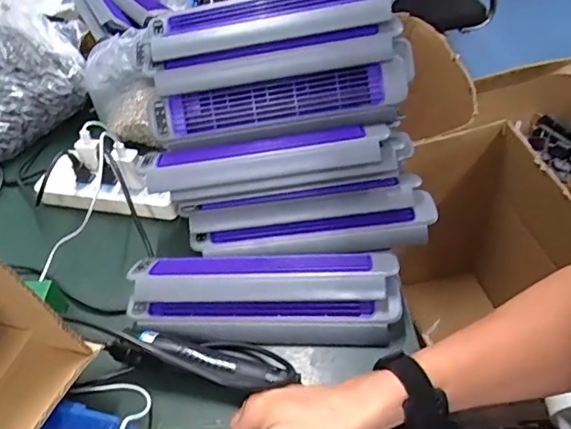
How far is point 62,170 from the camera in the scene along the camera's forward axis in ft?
2.545

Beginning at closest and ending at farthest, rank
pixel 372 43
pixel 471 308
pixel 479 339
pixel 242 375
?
pixel 479 339 < pixel 242 375 < pixel 372 43 < pixel 471 308

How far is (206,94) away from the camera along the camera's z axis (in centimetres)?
59.1

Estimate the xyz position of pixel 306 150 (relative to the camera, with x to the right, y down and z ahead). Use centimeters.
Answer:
(2.4, -7.4, 58.6)

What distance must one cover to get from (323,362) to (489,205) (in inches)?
30.47

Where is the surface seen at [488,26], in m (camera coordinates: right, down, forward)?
(0.809, -0.752, 2.079)

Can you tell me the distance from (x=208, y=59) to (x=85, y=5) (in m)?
0.631

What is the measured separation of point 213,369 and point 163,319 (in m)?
0.088

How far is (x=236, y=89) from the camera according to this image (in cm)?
59.0

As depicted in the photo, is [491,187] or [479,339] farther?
[491,187]

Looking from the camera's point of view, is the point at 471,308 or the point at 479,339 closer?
the point at 479,339

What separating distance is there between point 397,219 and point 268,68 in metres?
0.238

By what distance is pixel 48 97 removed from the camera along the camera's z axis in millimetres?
810

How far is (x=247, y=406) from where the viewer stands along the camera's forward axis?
16.15 inches

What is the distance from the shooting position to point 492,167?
112.1 cm

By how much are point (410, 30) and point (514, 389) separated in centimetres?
119.7

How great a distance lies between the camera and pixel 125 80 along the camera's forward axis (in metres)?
0.863

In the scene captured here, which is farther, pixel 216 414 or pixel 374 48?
pixel 374 48

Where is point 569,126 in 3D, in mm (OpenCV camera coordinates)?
(980, -306, 1825)

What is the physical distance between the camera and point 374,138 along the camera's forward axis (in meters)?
0.586

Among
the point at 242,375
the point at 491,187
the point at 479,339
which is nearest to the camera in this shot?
the point at 479,339

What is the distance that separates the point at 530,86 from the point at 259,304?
163.6 cm

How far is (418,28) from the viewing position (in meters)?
1.418
